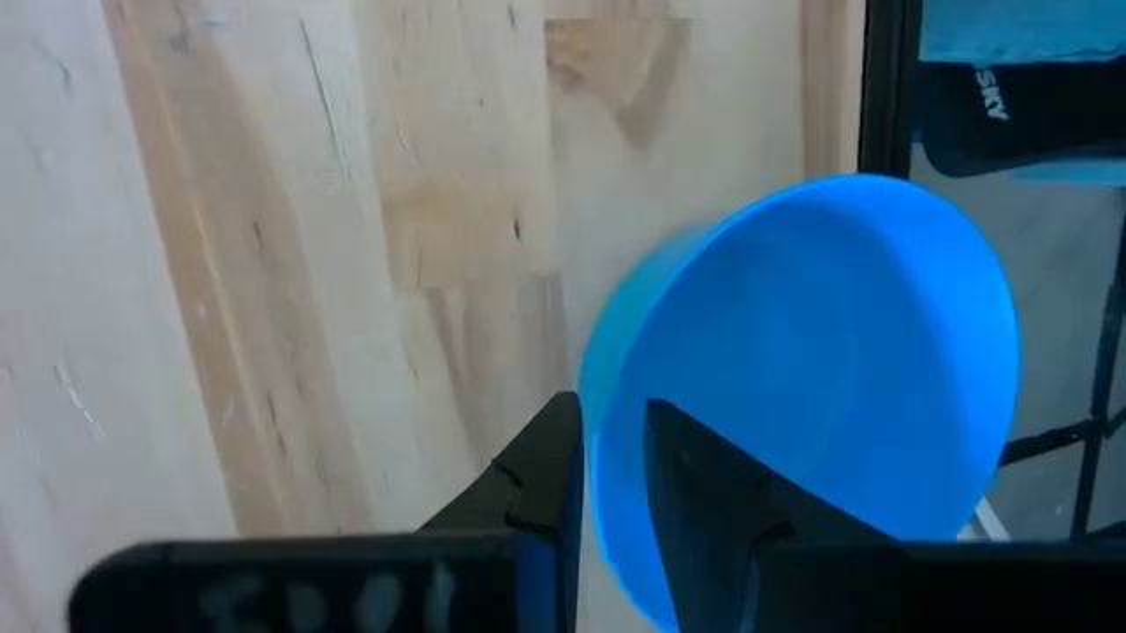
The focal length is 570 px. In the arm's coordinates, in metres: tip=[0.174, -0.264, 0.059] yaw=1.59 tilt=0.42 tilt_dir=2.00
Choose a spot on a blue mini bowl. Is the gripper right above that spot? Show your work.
Blue mini bowl: at (827, 352)
Spot straight below the gripper: (535, 359)
Offset right in the picture ≈ 0.089 m
Offset up in the picture ≈ -0.003 m
Picture right, in the arm's axes = (cos(yaw), sin(yaw)) = (cos(1.59), sin(1.59)) = (-0.019, 1.000)
Picture up, in the arm's axes = (-sin(yaw), cos(yaw)) = (-1.000, -0.019)
Move = offset right × picture right + offset up × picture up = 0.089 × (-0.019, 1.000) + (-0.003) × (-1.000, -0.019) = (0.001, 0.089) m
Target = tip + move = (0.174, -0.264) + (0.001, 0.089) = (0.175, -0.175) m
Distance to move = √(0.001² + 0.089²) = 0.089 m
Lined up (within 0.02 m)? 0.089 ≥ 0.02, so no
